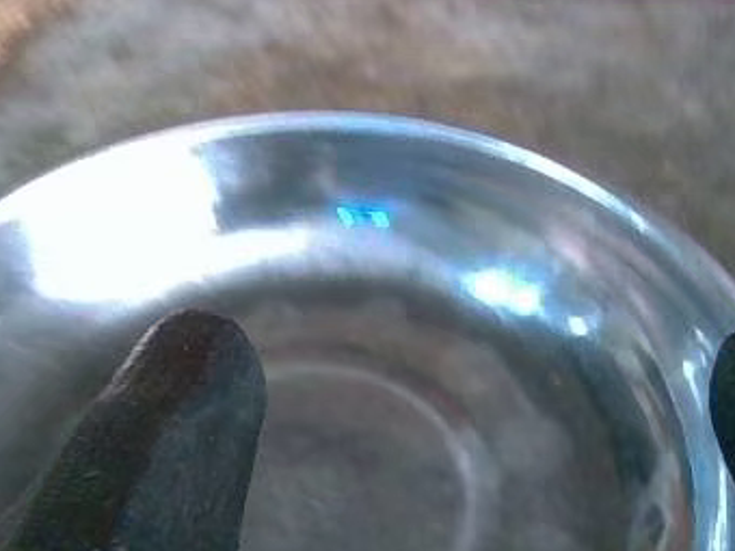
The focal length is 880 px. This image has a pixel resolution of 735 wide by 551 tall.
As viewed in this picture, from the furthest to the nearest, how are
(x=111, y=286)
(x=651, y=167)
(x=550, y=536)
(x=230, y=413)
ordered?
(x=651, y=167)
(x=111, y=286)
(x=550, y=536)
(x=230, y=413)

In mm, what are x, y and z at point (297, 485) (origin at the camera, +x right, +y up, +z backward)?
(-13, -38, -161)

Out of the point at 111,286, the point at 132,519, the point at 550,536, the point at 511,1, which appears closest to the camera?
the point at 132,519

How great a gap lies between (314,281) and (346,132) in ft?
0.108

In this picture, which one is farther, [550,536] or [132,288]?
[132,288]

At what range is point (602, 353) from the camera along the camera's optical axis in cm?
17.0

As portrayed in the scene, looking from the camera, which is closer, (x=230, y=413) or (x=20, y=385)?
(x=230, y=413)

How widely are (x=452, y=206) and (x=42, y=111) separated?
0.132 metres

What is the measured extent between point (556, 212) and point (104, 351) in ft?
0.314

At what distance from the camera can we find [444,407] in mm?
172

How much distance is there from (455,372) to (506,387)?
11 millimetres

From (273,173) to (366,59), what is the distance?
9.5cm

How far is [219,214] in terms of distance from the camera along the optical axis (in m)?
0.188

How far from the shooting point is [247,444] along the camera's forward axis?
0.093m

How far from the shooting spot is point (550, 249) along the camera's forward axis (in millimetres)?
176

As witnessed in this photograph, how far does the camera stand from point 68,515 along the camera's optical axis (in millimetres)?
65

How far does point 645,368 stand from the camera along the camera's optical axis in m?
0.164

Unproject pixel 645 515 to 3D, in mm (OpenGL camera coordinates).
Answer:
(49, -42, -151)

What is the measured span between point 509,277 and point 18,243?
0.098 meters

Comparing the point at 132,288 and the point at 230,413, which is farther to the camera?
the point at 132,288

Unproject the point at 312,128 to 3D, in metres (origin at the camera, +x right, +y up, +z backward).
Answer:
(-0.012, 0.032, -0.189)

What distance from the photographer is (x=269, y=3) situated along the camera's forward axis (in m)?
0.296

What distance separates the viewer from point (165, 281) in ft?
0.607
